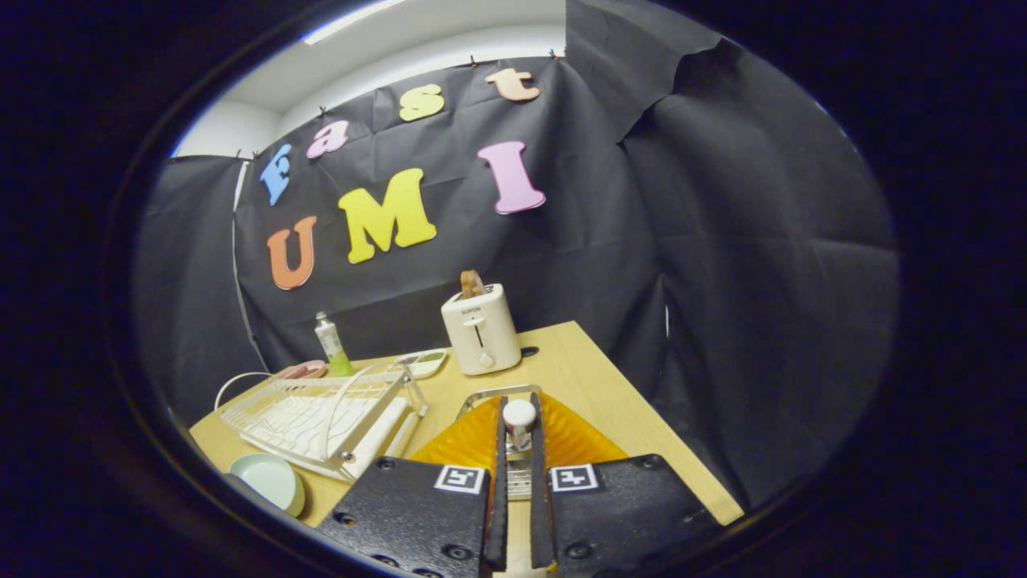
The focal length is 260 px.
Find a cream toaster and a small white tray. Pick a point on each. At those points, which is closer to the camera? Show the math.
Cream toaster: at (481, 329), depth: about 44.7 cm
Small white tray: at (424, 362), depth: about 56.2 cm
Compare the depths: 44.7 < 56.2
Closer: cream toaster
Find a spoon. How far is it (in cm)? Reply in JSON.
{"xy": [518, 416], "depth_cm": 10.7}
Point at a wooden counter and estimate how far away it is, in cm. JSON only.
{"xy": [594, 385], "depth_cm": 33.2}
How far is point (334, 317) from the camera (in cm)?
73.6
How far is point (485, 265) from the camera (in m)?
0.772
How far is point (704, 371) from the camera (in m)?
0.582
